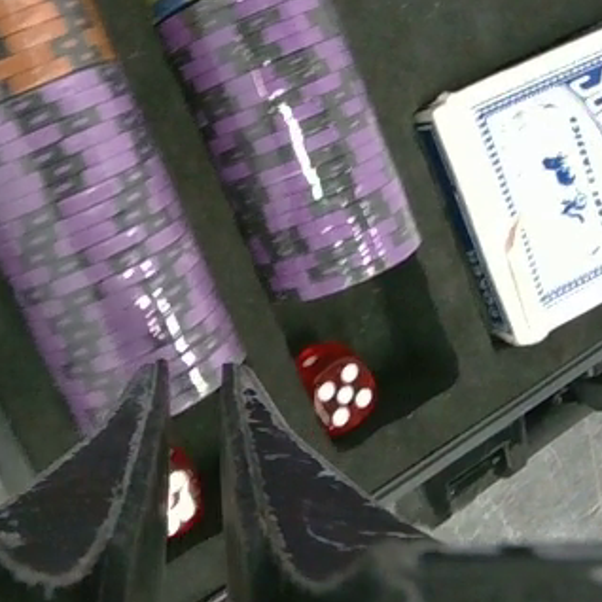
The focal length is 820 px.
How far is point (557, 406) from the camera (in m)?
0.27
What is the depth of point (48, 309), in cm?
15.9
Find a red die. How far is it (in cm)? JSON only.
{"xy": [336, 373], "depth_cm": 19.9}
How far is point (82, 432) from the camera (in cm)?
17.0
